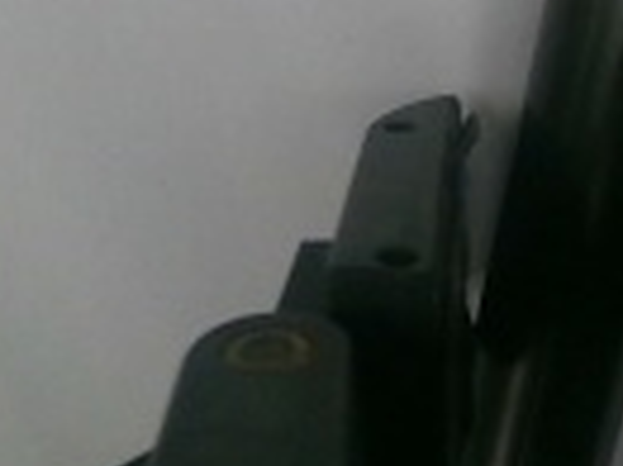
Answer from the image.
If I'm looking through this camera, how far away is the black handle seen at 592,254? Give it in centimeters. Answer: It's about 8.1cm away.
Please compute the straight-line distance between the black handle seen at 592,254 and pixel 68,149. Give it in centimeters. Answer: Roughly 6.1cm.
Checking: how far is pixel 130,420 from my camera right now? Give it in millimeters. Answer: About 128mm from the camera.
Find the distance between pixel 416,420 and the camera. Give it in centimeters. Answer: 7.1cm from the camera.
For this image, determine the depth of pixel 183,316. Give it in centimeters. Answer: 12.2cm, roughly.
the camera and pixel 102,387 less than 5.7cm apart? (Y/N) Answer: N
